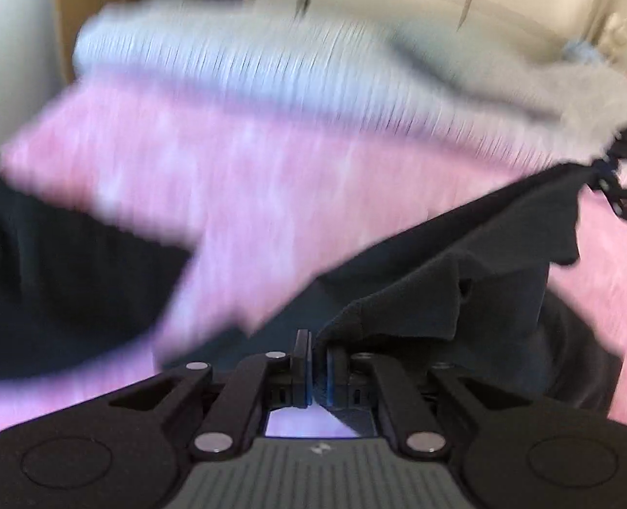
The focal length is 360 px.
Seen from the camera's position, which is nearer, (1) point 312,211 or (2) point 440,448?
(2) point 440,448

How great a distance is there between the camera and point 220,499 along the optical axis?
47mm

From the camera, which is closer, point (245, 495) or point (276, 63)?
point (245, 495)

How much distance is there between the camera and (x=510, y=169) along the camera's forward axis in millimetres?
689

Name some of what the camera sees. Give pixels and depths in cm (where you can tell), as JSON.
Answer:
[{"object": "pink cover", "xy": [230, 175], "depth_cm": 55.9}, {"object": "dark garment", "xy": [449, 272]}]

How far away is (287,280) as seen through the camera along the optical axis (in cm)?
44.1

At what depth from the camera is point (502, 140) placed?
659mm

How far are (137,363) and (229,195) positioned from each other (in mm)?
285

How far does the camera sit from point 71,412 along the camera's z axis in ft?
0.204

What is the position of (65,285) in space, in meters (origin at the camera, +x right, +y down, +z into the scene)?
(-0.292, 0.034, 0.356)

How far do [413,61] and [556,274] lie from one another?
572 millimetres

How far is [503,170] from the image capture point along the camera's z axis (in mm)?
691

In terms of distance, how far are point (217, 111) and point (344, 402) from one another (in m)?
0.679

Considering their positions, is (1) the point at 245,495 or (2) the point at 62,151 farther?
(2) the point at 62,151

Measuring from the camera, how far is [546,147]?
2.141ft

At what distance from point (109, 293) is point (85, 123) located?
1.304 feet

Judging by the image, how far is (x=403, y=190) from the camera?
1.924ft

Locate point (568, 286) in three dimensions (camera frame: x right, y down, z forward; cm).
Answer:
(42.6, 5.2, 50.1)
